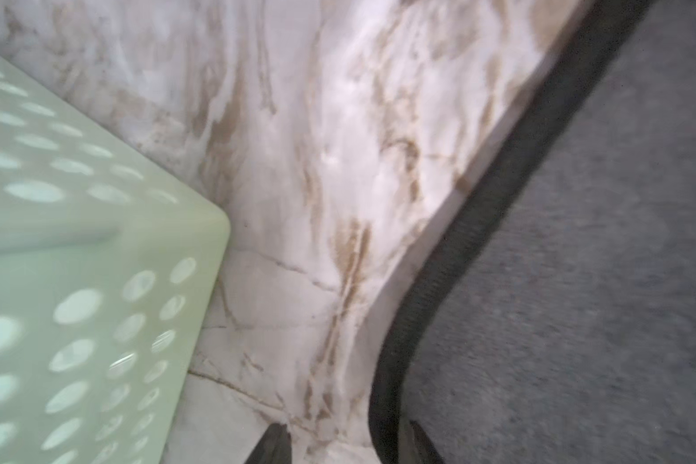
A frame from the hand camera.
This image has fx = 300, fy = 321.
up or down, tool frame, gripper line to the green basket seen at column 63, row 267, how far
up: 2.4 inches
Does the green basket seen at column 63, row 267 sit on the left-hand side of the gripper in this picture?
yes
